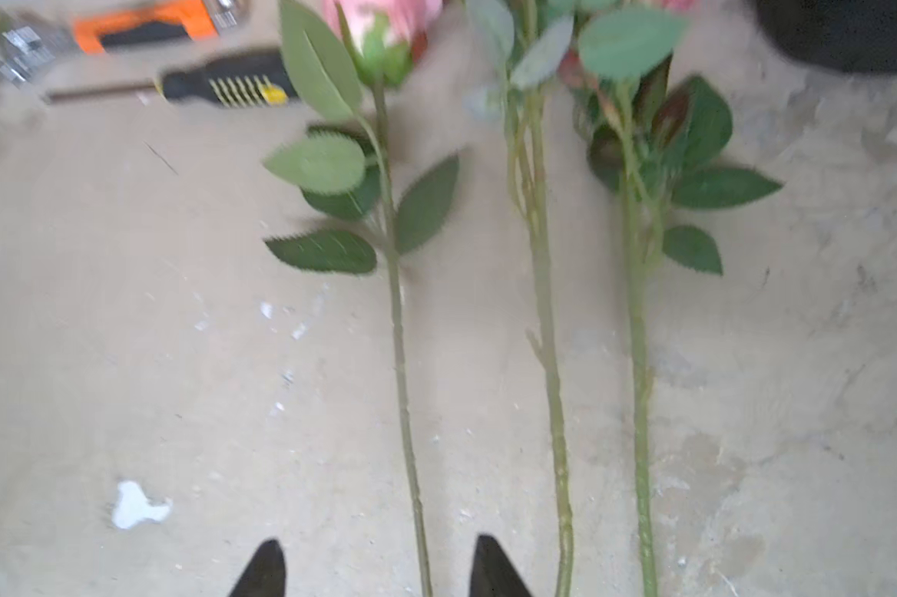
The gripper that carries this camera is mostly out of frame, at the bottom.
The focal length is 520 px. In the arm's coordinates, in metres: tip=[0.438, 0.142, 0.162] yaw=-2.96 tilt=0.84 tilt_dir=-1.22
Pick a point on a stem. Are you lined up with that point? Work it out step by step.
Stem: at (388, 205)
Where the gripper would land if lowered straight down: (436, 518)
Error right in the picture ≈ -0.016 m
Error up in the picture ≈ 0.132 m
Picture right, in the arm's axes = (cos(yaw), sin(yaw)) = (cos(-2.96), sin(-2.96)) = (-0.984, -0.181)
Picture up, in the arm's axes = (-sin(yaw), cos(yaw)) = (0.181, -0.984)
Move = error right · picture right + error up · picture up = -0.016 · (-0.984, -0.181) + 0.132 · (0.181, -0.984) = (0.040, -0.127) m
Target = tip + move = (0.438, 0.142) + (0.040, -0.127) = (0.478, 0.015) m
Distance to move = √(0.040² + (-0.127)²) = 0.133 m
Lined up (within 0.02 m)? 0.133 ≥ 0.02, so no
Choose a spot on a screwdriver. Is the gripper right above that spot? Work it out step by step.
Screwdriver: at (239, 80)
Where the gripper would land if lowered straight down: (436, 518)
Error right in the picture ≈ -0.101 m
Error up in the picture ≈ 0.212 m
Picture right, in the arm's axes = (cos(yaw), sin(yaw)) = (cos(-2.96), sin(-2.96)) = (-0.984, -0.181)
Picture up, in the arm's axes = (-sin(yaw), cos(yaw)) = (0.181, -0.984)
Move = error right · picture right + error up · picture up = -0.101 · (-0.984, -0.181) + 0.212 · (0.181, -0.984) = (0.138, -0.190) m
Target = tip + move = (0.438, 0.142) + (0.138, -0.190) = (0.576, -0.048) m
Distance to move = √(0.138² + (-0.190)²) = 0.235 m
Lined up (within 0.02 m)? 0.235 ≥ 0.02, so no
